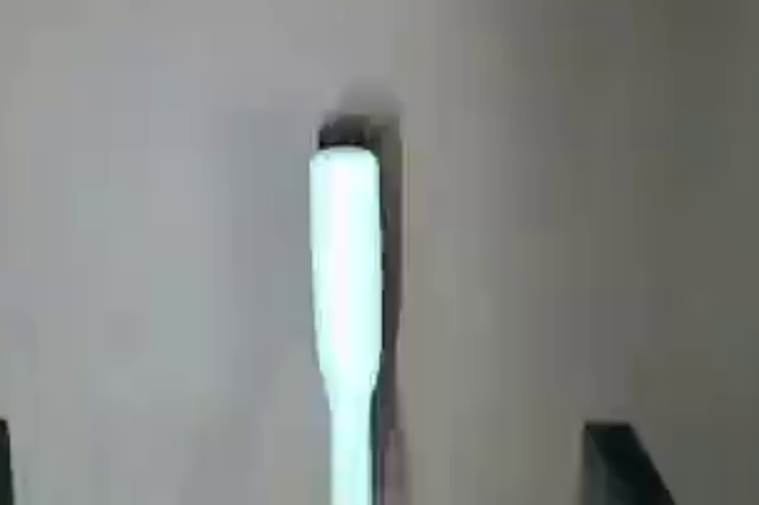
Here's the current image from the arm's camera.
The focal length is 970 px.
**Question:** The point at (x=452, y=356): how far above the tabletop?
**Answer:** 0 mm.

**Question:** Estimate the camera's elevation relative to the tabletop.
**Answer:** 579 mm.

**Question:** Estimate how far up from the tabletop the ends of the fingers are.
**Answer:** 432 mm.

